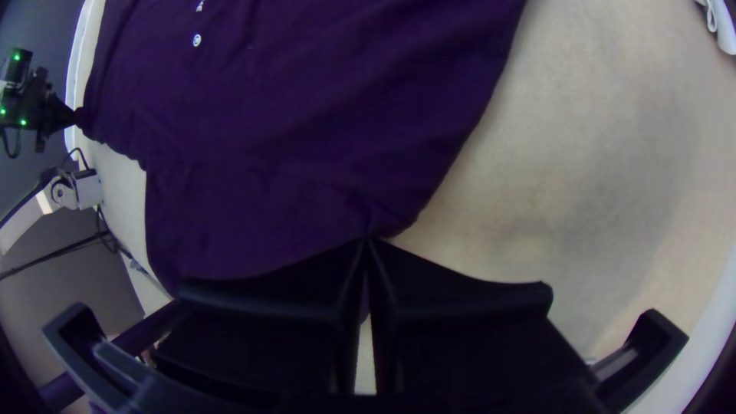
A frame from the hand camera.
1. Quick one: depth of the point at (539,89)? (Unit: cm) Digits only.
10.1
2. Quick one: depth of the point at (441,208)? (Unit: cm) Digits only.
12.7
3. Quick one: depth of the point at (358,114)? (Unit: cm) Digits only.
12.1
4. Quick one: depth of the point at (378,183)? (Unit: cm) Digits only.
12.2
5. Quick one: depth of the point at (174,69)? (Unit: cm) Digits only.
15.4
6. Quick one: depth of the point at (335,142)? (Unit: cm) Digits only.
12.6
